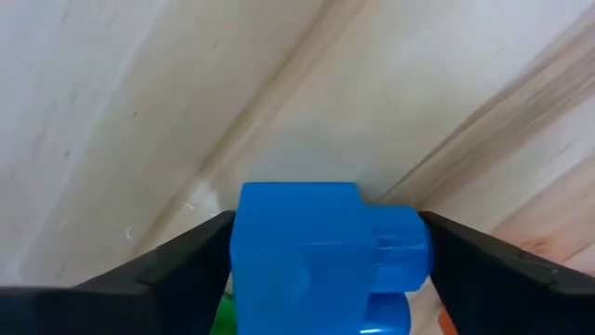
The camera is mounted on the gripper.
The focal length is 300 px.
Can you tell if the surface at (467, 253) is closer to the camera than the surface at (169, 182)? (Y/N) Y
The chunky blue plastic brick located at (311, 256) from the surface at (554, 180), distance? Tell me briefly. The distance is about 0.092 m.
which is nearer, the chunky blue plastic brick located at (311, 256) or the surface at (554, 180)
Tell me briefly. The chunky blue plastic brick located at (311, 256) is closest.
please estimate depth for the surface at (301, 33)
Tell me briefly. Somewhere near 0.078 m.
